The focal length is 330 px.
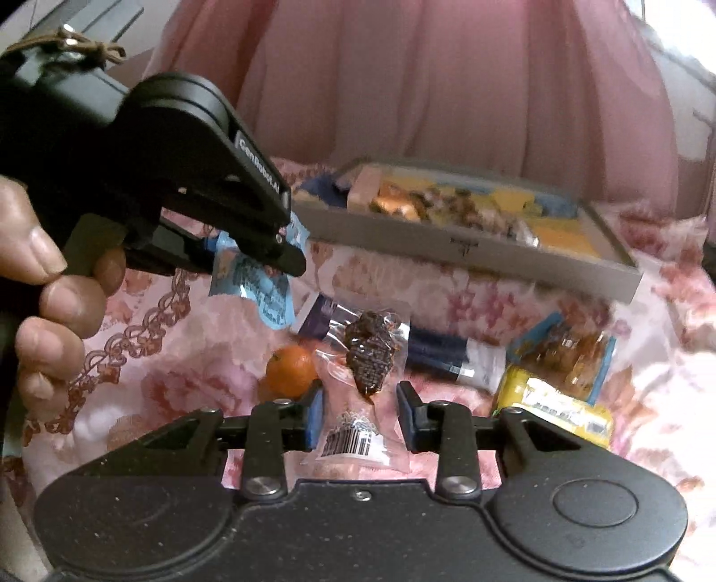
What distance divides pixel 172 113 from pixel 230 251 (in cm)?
10.1

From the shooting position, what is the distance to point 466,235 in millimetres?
265

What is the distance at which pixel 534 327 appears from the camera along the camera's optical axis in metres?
0.269

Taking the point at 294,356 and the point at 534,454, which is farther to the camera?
the point at 294,356

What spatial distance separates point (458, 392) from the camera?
236mm

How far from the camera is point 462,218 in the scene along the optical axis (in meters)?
0.330

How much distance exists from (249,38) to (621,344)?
2.464 ft

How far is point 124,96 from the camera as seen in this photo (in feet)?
0.218

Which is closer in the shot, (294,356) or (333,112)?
(294,356)

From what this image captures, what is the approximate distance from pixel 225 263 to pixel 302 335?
4.26 inches

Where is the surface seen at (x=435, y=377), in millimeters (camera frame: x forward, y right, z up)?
(246, 56, -52)

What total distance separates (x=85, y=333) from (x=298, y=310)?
0.200m

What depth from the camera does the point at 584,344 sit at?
0.237 meters

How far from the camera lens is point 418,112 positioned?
1.840ft

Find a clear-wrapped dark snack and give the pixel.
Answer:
(369,349)

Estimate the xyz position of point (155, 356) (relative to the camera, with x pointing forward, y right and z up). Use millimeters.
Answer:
(224, -161, -37)

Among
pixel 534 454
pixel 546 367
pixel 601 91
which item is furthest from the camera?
pixel 601 91

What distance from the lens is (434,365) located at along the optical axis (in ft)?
0.805
